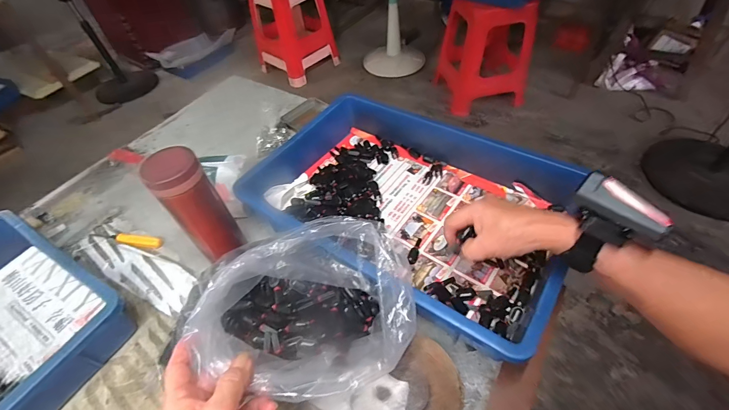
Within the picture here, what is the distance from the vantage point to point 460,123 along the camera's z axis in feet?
5.588

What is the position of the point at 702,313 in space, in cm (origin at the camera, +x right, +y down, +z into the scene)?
(25.9, 8.3, 26.3)

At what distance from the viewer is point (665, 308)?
27.9 cm

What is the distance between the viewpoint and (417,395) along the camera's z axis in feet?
1.195

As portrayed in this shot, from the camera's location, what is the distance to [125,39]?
82.75 inches

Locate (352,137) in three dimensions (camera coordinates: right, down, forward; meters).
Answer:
(-0.023, -0.129, 0.663)

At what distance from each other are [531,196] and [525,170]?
0.046 meters

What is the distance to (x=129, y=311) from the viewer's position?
0.463m

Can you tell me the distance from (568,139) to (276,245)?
1658 mm

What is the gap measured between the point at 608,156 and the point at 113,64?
268.6 centimetres

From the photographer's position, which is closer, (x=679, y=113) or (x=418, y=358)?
(x=418, y=358)

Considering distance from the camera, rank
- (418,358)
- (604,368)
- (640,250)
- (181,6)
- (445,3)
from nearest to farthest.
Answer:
1. (640,250)
2. (418,358)
3. (604,368)
4. (445,3)
5. (181,6)

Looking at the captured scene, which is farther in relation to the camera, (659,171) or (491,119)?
(491,119)

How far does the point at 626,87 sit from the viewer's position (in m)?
1.911

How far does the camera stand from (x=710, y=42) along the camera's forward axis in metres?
1.761

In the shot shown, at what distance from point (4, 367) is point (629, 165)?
6.291ft

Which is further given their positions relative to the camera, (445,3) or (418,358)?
(445,3)

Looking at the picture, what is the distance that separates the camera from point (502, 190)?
0.547m

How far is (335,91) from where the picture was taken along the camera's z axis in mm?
2027

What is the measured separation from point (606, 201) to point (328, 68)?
2136 millimetres

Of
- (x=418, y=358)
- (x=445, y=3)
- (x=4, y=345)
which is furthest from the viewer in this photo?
(x=445, y=3)

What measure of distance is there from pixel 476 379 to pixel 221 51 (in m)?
2.542

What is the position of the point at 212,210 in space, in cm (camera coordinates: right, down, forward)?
(-19.2, 0.7, 43.6)
